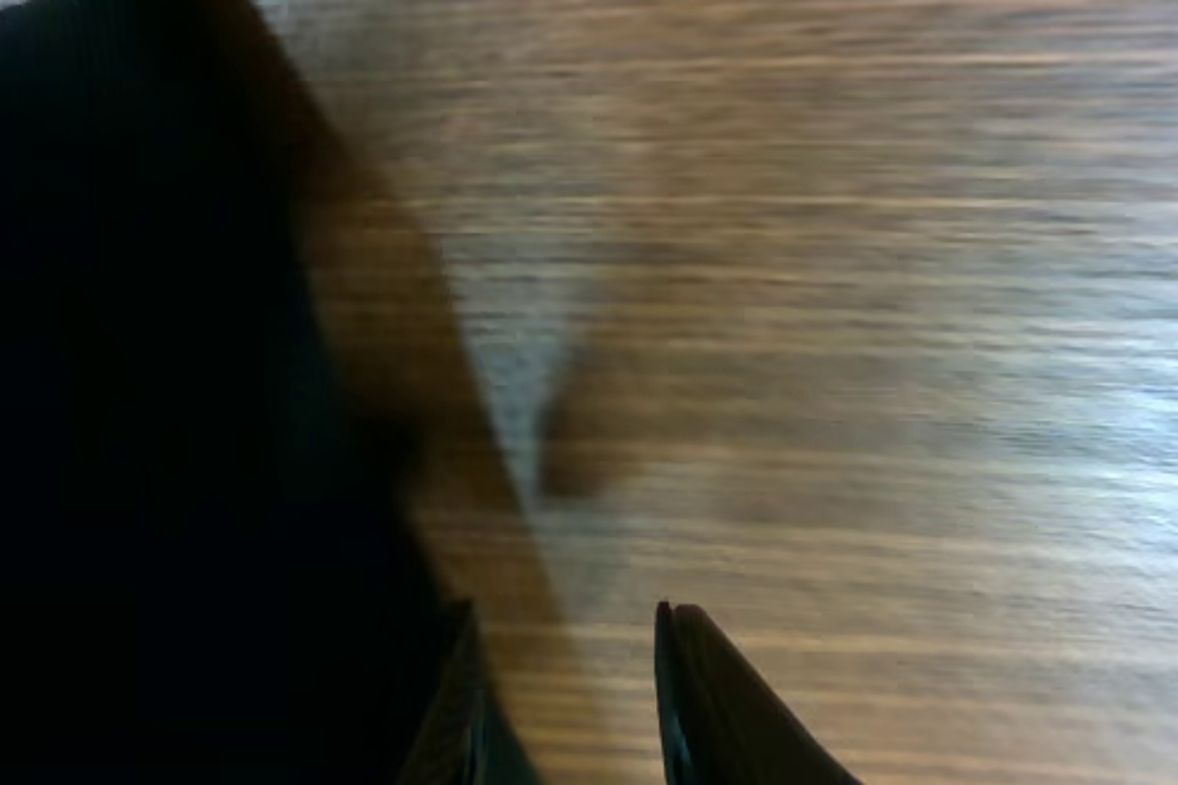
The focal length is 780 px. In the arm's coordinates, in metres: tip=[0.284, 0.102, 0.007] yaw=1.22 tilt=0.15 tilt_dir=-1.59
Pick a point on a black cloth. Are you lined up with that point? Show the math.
Black cloth: at (48, 358)
Spot straight below the gripper: (604, 530)
Gap right in the picture ≈ -0.070 m
Gap up in the picture ≈ 0.029 m
Picture right, in the arm's axes = (cos(yaw), sin(yaw)) = (cos(1.22), sin(1.22)) = (0.344, 0.939)
Picture up, in the arm's axes = (-sin(yaw), cos(yaw)) = (-0.939, 0.344)
Move = gap right × picture right + gap up × picture up = -0.070 × (0.344, 0.939) + 0.029 × (-0.939, 0.344) = (-0.051, -0.056) m
Target = tip + move = (0.284, 0.102) + (-0.051, -0.056) = (0.233, 0.046) m
Length of the move = √((-0.051)² + (-0.056)²) = 0.076 m
Lined up (within 0.02 m)? 0.076 ≥ 0.02, so no
